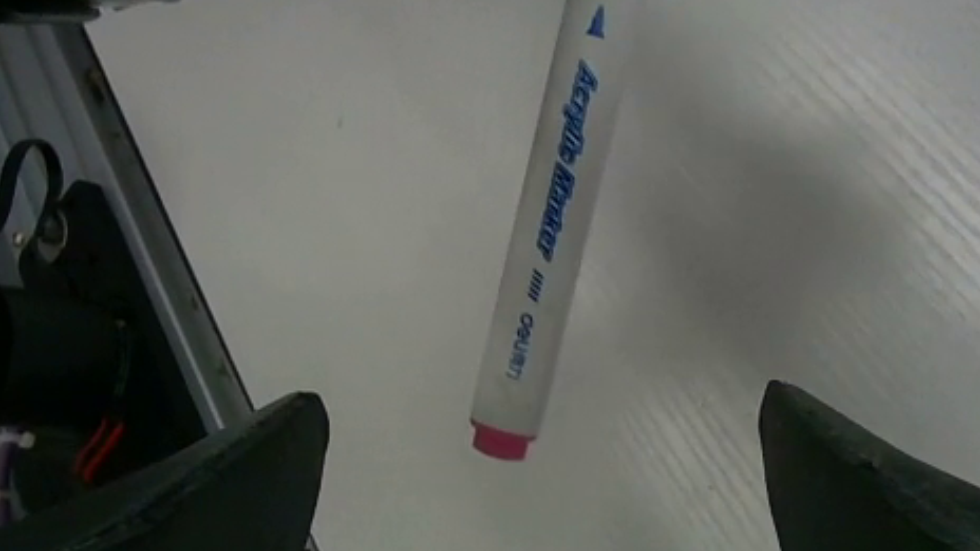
Measured at the fingertips, my distance to the pink plastic cap at (507, 446) is 9 mm.
